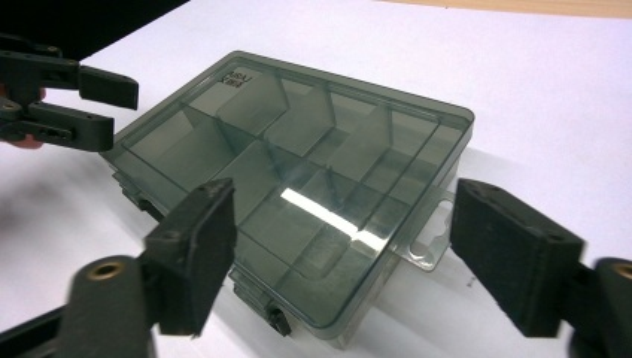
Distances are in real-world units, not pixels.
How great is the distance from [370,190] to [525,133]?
0.429ft

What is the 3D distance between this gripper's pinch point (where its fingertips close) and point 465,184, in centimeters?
4.0

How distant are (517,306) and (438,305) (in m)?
0.091

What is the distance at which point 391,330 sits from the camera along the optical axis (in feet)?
0.501

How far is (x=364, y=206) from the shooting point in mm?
147

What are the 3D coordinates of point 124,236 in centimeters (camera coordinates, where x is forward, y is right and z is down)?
(22.2, -13.1, 3.9)

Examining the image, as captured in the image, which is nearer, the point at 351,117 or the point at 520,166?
the point at 520,166

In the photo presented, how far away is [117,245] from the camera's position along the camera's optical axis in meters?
0.218

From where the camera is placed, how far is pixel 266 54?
355 millimetres

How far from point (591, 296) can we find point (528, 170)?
15.5cm

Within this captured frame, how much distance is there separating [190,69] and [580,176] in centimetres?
36.8

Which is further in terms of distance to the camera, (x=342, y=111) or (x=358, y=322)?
(x=342, y=111)

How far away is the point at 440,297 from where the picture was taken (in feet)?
0.517

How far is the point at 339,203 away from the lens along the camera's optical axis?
152mm

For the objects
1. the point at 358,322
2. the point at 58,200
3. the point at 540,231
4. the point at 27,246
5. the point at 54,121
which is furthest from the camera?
the point at 58,200

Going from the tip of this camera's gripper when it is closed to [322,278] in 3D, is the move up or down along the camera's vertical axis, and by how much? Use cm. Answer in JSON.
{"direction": "down", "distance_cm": 3.0}

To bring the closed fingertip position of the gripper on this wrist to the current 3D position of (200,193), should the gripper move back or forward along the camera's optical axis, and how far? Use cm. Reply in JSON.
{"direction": "back", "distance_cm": 2.7}

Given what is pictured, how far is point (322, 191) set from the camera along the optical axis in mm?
160

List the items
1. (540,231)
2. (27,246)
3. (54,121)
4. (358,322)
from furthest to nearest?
(27,246) > (54,121) > (358,322) > (540,231)

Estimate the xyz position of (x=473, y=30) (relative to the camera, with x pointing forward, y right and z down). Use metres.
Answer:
(0.302, 0.149, -0.140)

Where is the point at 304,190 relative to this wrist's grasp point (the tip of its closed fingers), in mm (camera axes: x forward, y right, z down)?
(51, -14, -3)

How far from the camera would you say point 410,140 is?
208 millimetres

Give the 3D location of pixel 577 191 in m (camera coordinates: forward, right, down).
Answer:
(0.178, 0.146, 0.007)

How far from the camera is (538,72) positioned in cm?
24.6

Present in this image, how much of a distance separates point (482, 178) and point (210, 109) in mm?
190

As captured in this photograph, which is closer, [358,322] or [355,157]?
[358,322]
